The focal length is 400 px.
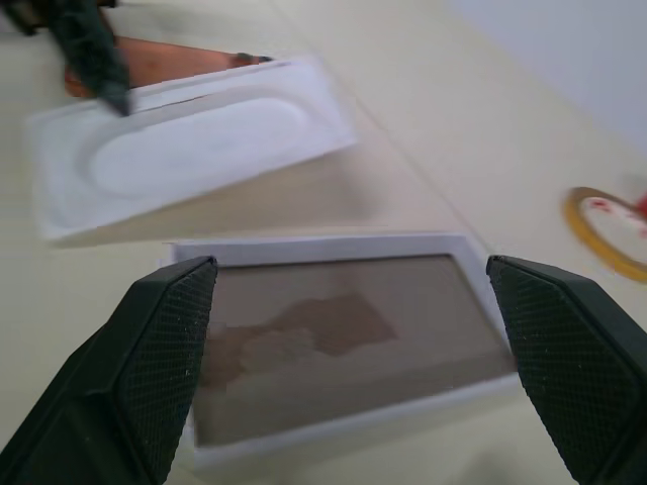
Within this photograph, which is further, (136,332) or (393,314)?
(393,314)

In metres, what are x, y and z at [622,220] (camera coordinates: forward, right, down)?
(0.374, 0.288, -0.021)

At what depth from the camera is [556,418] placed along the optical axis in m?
0.073

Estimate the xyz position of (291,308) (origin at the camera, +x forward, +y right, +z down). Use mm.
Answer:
(201, -13, 33)

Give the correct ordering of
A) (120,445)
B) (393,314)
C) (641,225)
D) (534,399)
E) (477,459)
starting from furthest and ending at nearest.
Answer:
(641,225) > (393,314) > (477,459) > (534,399) > (120,445)

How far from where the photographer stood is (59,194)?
212 mm

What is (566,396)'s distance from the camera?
70 millimetres

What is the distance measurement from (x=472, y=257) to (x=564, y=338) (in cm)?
21.8

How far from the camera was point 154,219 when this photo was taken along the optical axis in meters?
0.219

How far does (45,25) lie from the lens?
22.1cm

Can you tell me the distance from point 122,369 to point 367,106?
369 mm

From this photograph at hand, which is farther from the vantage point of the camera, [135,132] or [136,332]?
[135,132]

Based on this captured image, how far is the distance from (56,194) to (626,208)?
0.468 metres

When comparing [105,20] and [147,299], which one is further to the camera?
[105,20]

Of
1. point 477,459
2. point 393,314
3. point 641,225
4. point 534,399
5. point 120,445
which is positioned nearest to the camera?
point 120,445

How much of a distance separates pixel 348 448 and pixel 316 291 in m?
0.081

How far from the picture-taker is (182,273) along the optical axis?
3.23 inches

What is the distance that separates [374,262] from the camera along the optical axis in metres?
0.244

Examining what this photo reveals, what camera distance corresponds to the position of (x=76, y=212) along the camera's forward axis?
0.208 meters

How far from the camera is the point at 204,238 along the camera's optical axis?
0.219 m

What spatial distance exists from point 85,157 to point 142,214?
0.055 m

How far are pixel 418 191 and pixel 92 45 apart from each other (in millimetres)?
236

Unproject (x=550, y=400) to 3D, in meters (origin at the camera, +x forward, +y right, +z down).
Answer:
(0.075, 0.044, 0.030)
